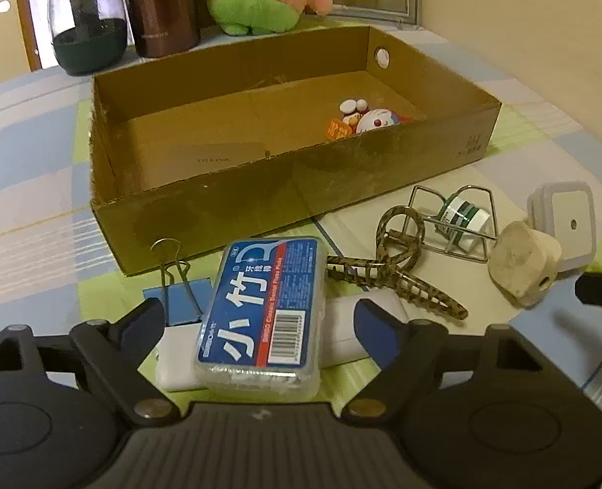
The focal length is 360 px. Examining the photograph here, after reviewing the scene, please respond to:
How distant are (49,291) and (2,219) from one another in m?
0.112

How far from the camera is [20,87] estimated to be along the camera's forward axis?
0.422 metres

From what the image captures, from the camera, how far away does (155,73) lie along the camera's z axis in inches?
12.83

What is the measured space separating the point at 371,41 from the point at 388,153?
24.9cm

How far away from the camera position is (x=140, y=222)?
19.5 cm

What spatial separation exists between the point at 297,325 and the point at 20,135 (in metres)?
0.411

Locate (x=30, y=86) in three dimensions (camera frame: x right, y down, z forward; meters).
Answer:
(-0.427, -0.247, 0.421)

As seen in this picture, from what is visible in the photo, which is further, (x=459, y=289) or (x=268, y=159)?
(x=459, y=289)

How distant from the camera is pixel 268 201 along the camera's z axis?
23.1 centimetres

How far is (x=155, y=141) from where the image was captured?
0.322 m

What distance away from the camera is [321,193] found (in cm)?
25.0

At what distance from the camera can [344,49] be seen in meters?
0.410

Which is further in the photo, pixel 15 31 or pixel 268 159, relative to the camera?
pixel 15 31

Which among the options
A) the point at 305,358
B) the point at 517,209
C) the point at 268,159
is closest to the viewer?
the point at 305,358

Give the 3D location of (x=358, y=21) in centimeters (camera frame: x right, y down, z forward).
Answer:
(12.2, -42.2, 60.1)

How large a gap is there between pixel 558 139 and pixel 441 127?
0.861ft

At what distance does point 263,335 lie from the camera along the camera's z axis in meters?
0.159

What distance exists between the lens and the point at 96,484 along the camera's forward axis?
39 mm

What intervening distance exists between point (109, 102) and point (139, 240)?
0.209 metres

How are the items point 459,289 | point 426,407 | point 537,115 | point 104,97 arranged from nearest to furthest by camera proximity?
point 426,407, point 459,289, point 104,97, point 537,115

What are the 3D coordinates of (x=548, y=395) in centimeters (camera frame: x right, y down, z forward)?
(5.3, 3.3, 5.9)

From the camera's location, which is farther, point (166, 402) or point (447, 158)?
point (447, 158)

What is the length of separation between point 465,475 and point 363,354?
15.4 cm
